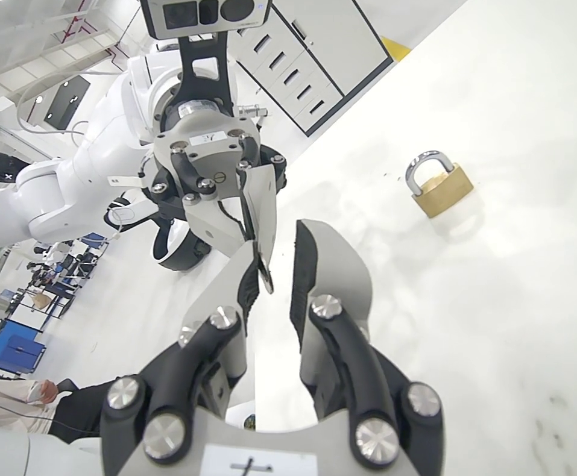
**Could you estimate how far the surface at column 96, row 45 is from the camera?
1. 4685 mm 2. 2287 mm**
1

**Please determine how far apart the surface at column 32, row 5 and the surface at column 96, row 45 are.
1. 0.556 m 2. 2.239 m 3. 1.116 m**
3

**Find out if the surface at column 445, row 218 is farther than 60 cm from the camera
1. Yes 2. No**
2

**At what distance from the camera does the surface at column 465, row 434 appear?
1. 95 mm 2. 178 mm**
2

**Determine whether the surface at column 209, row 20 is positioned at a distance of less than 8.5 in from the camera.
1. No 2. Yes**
2

